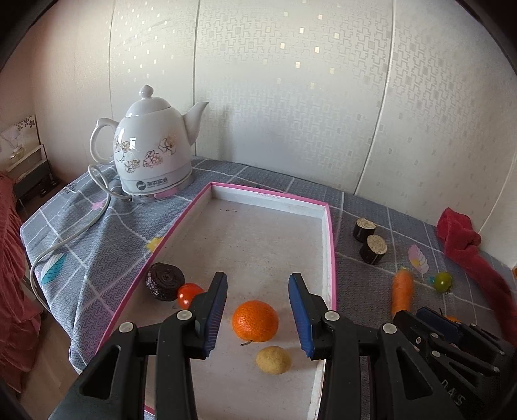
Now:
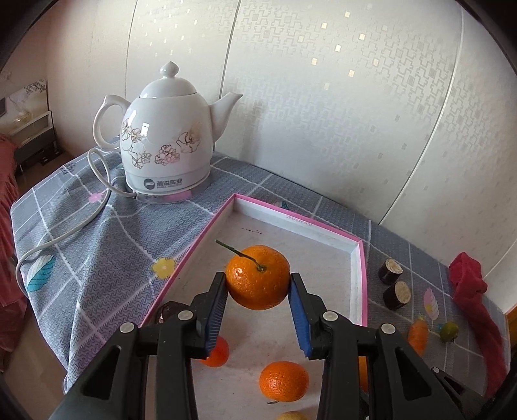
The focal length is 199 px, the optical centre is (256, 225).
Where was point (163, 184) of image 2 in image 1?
[152, 184]
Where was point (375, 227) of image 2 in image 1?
[348, 197]
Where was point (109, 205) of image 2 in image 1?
[110, 207]
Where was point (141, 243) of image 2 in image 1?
[137, 230]
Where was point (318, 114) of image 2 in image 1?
[276, 106]
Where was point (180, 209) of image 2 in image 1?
[169, 202]
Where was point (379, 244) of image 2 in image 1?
[353, 210]
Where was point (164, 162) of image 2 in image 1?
[150, 165]
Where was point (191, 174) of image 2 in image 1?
[175, 173]
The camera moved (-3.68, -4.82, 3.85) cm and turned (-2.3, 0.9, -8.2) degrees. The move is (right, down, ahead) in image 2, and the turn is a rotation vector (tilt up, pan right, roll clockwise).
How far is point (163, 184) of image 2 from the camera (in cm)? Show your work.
Match in image 1: (152, 184)
Lens distortion: too large to triangulate
Depth: about 24.9 cm
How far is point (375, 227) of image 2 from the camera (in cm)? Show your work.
Match in image 1: (348, 197)
Lens distortion: too large to triangulate
Depth: about 32.3 cm
